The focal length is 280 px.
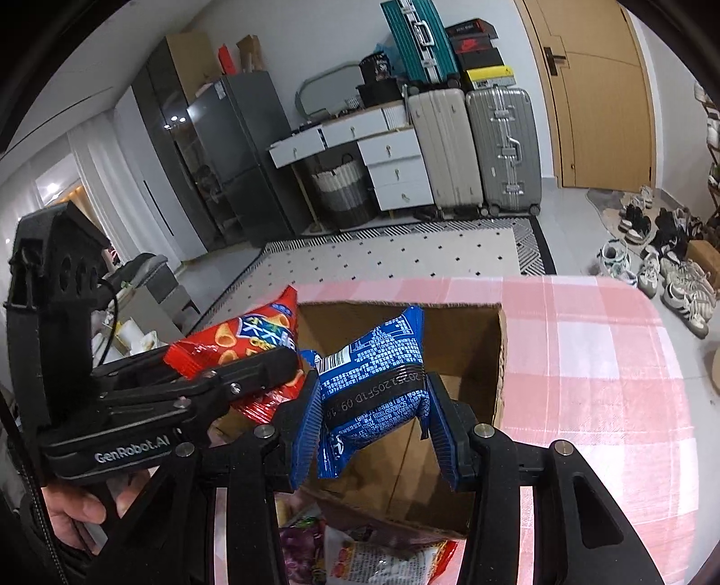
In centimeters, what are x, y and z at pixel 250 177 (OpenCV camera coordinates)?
(-105.0, -113.3, 201.3)

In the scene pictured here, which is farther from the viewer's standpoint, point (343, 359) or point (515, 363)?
point (515, 363)

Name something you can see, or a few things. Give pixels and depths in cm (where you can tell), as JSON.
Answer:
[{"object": "loose snacks", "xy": [360, 554]}, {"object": "door", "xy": [599, 95]}, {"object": "blue snack packet", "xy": [374, 383], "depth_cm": 11.4}]

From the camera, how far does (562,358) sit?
0.27m

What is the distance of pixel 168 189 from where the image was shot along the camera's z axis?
8.083 ft

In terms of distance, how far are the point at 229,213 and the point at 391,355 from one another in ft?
9.94

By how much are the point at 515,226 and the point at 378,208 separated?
3.649ft

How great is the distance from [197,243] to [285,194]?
167.6 cm

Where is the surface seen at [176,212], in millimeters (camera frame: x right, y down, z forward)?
(-2480, -1233, 2670)

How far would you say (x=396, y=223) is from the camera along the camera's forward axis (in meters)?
2.00

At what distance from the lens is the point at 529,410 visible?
0.795ft

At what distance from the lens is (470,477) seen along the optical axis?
63 millimetres

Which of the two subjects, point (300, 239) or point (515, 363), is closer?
point (515, 363)

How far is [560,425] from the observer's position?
0.22m

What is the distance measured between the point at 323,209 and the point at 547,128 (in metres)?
2.07

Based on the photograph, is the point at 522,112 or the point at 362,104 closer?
the point at 522,112

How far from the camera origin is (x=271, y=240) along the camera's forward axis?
2.47 meters

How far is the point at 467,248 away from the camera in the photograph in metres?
1.51
